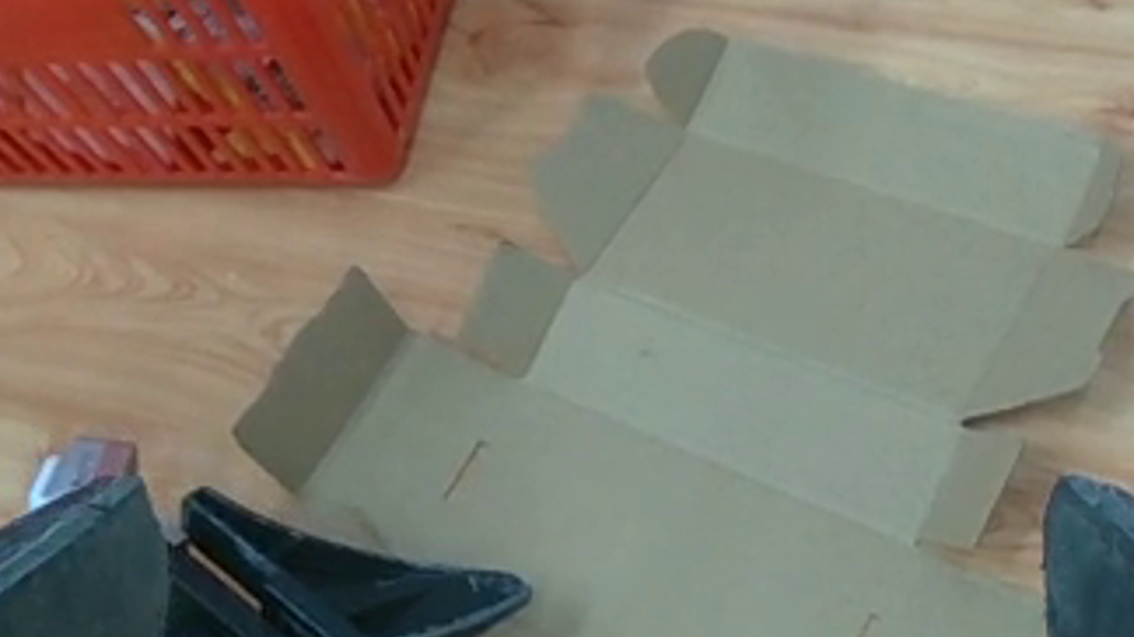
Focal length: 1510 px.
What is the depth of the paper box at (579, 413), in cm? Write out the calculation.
Physical size ≈ 29.9 cm
Edge pixels: (275, 373), (1010, 472)
Size in pixels = √((1010 − 275)² + (472 − 373)²) = 742 px
Depth = focal length × physical size / size in pixels = 1510 × 29.9 / 742 = 60.8 cm
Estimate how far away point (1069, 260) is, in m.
0.59
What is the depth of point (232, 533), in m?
0.51
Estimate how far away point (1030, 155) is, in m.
0.62
